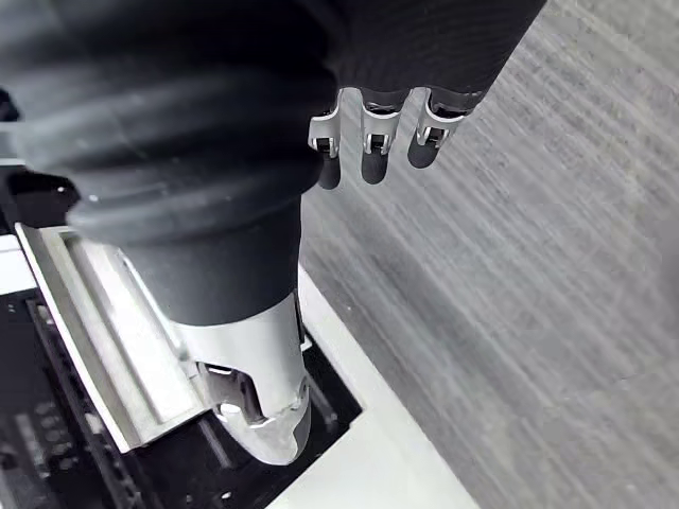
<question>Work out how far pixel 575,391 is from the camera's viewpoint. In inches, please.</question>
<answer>roughly 21.9in</answer>
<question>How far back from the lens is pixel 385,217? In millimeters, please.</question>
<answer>roughly 750mm</answer>
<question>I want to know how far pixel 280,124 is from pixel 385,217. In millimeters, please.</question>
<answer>roughly 712mm</answer>
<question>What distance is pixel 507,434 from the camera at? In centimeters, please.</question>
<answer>roughly 65.9cm</answer>
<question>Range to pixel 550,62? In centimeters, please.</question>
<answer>roughly 48.3cm</answer>
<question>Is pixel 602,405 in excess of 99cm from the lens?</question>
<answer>no</answer>
